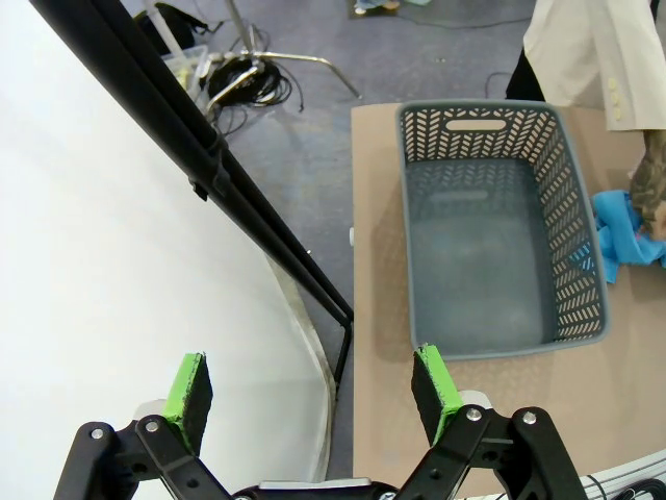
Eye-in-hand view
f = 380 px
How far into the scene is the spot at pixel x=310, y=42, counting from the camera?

Approx. 185.8cm

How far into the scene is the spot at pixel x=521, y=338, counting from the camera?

Approx. 44.6cm

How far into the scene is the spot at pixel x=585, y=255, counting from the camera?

Approx. 37.0cm

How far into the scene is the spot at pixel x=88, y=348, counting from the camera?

Approx. 34.8cm

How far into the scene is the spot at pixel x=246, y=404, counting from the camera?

Approx. 66.5cm

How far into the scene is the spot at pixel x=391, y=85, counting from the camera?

Approx. 167.0cm

